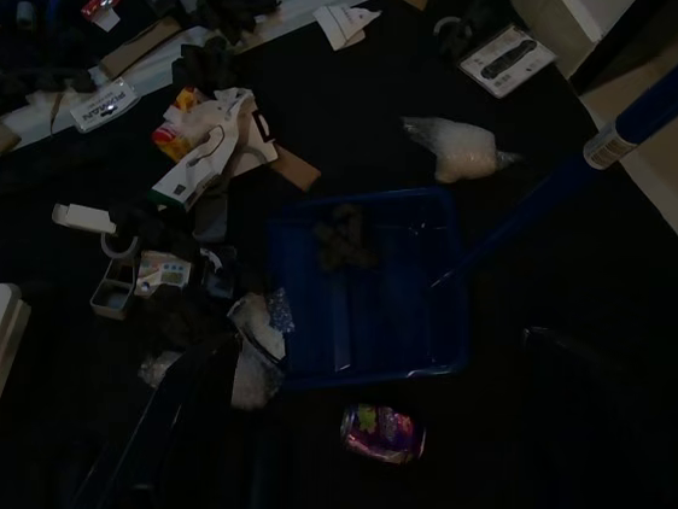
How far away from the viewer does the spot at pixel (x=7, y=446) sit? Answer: It's roughly 51.4 cm from the lens.
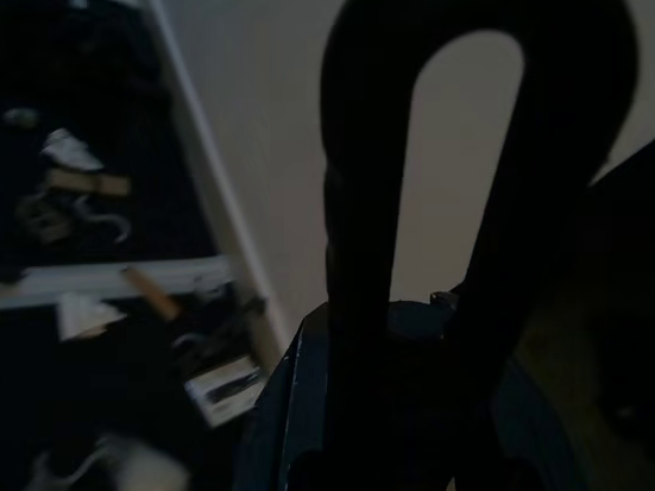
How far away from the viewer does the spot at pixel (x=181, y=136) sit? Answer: It's roughly 91.2 cm from the lens.
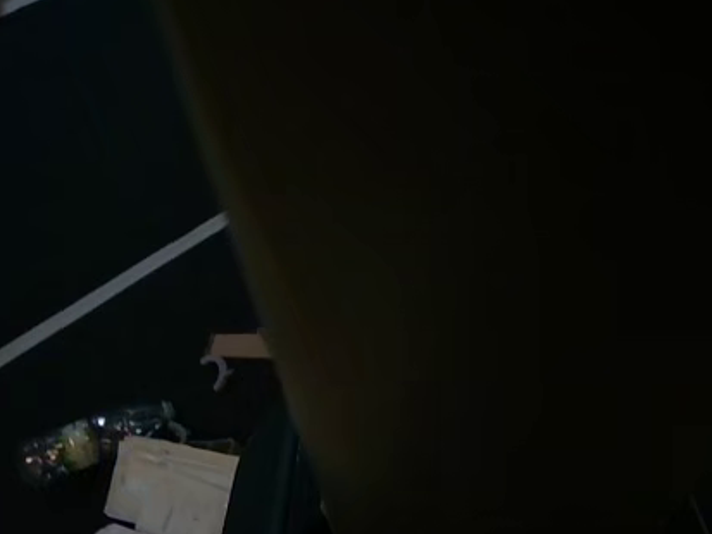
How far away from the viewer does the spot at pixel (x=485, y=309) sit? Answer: It's roughly 4.6 cm from the lens.
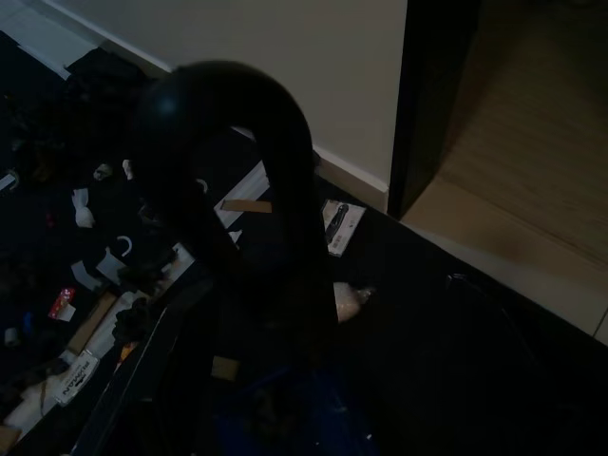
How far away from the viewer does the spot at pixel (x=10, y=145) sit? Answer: It's roughly 91.5 cm from the lens.
